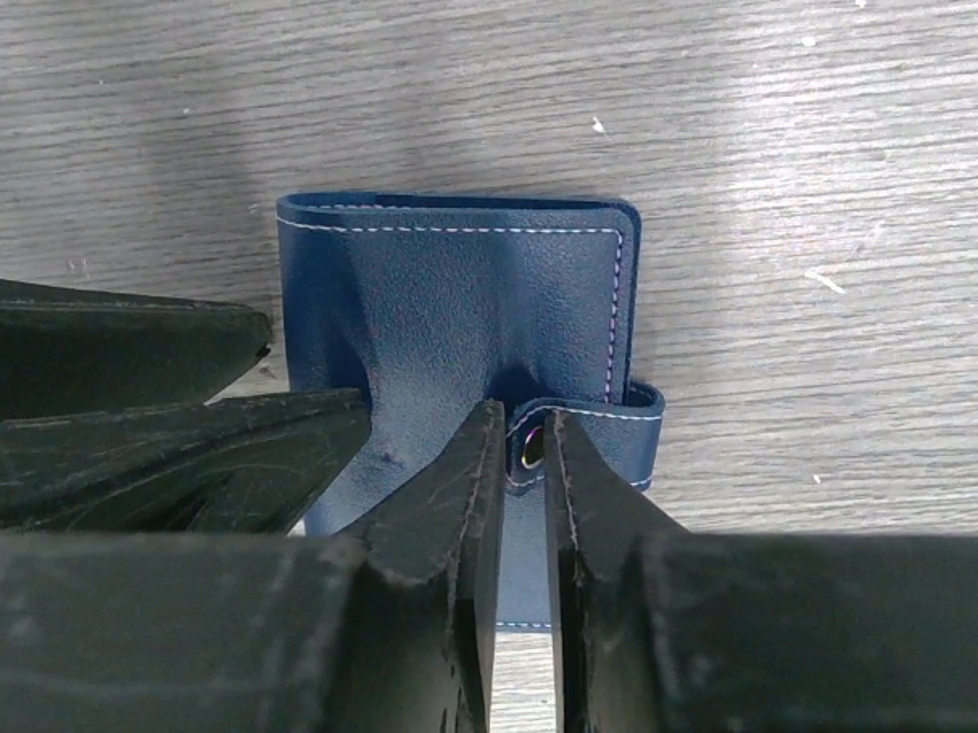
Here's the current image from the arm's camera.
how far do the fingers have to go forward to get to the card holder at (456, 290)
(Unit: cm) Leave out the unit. 2.0
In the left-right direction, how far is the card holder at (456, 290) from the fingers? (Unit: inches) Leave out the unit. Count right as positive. -0.6
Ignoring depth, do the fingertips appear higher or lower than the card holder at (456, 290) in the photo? lower
